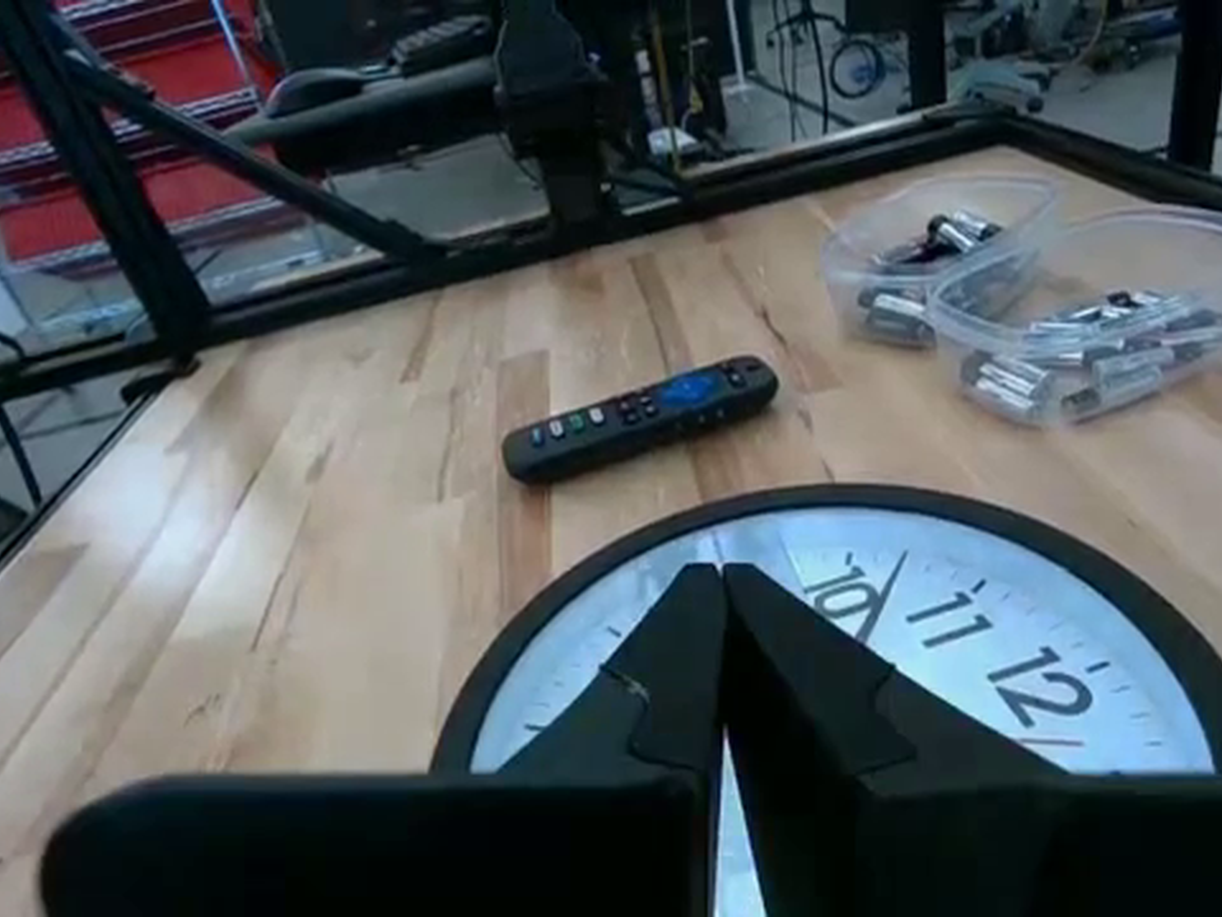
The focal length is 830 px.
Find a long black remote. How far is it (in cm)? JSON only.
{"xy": [721, 393], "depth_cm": 40.5}
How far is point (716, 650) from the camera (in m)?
0.08
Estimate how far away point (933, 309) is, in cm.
41.9
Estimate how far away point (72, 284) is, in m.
3.37
